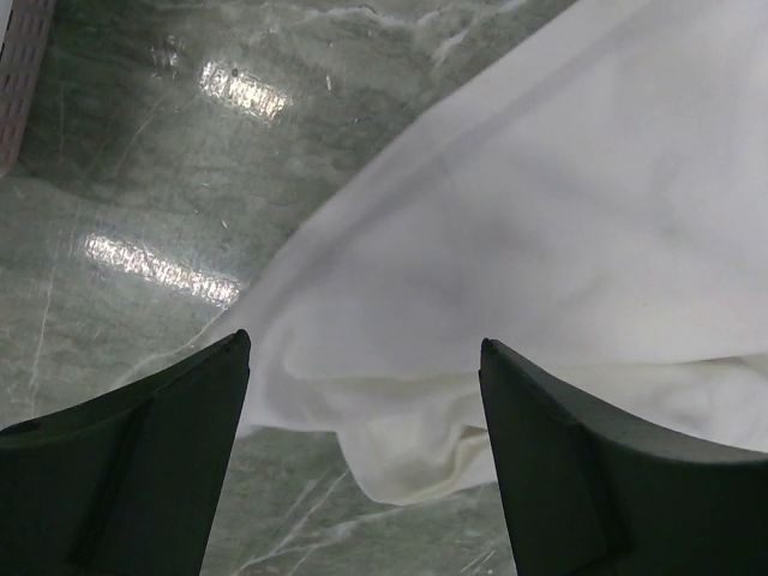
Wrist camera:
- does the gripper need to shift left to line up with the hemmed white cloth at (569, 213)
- No
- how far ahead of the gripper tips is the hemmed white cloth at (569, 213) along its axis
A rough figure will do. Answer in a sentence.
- It's 120 mm.
